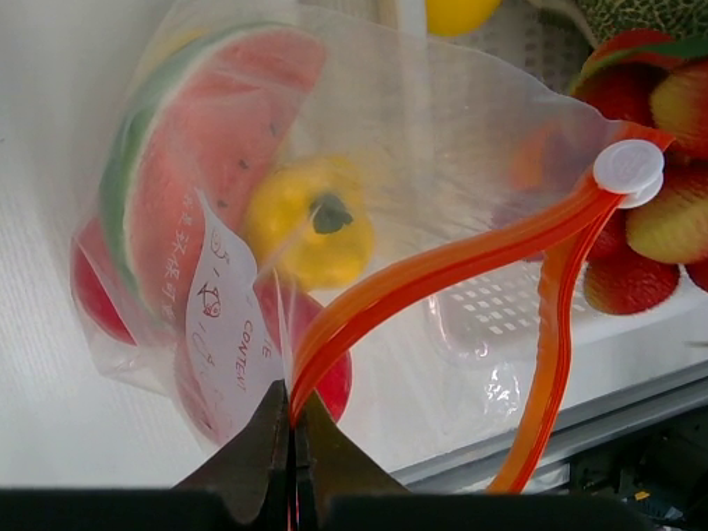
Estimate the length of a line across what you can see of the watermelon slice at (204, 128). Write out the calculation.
True span ~ 12.8 cm
Endpoints: (124, 280), (260, 24)
Span in the image = sqrt((260 - 124)**2 + (280 - 24)**2) = 290 px
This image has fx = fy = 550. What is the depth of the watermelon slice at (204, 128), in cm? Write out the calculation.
Depth = focal length * true span / span in the image = 550 * 12.8 / 290 = 24.3 cm
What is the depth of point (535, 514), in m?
0.033
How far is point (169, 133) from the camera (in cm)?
22.1
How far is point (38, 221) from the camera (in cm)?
31.5
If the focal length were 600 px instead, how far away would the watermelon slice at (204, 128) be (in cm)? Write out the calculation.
Depth = focal length * true span / span in the image = 600 * 12.8 / 290 = 26.5 cm
